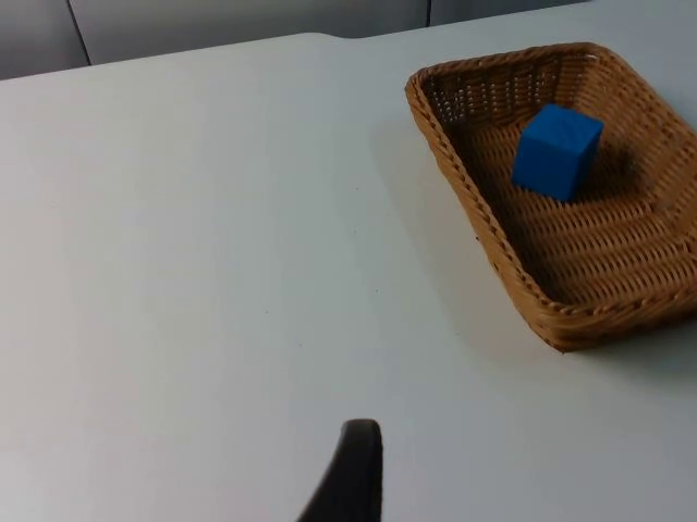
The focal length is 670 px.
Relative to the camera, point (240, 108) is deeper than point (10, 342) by one hundred eighty-three millimetres.
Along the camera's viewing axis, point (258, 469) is four hundred twenty-three millimetres out.
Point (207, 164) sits six hundred twenty-two millimetres from the camera.
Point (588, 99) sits six hundred twenty-seven millimetres from the camera.
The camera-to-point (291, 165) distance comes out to six hundred seventeen millimetres.
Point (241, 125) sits six hundred fifty-nine millimetres from the camera.
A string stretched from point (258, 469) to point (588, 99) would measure four hundred forty-eight millimetres.
